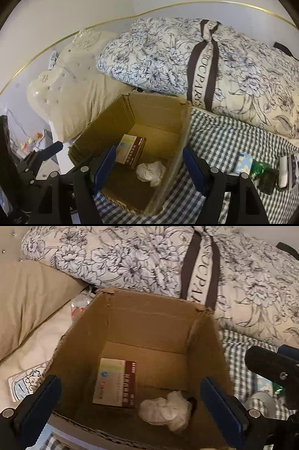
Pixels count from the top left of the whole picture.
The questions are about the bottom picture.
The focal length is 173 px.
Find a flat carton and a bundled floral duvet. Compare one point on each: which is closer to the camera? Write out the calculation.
Flat carton: pixel (115, 382), depth ≈ 29.7 cm
Bundled floral duvet: pixel (137, 242), depth ≈ 48.3 cm
Compare the depths: 29.7 < 48.3
Closer: flat carton
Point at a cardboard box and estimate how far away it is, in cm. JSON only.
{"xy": [145, 315], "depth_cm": 35.1}
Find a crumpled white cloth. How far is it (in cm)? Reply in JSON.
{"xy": [165, 409], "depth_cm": 25.9}
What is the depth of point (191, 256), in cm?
44.9
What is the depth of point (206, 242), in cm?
49.2
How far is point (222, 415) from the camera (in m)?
0.07
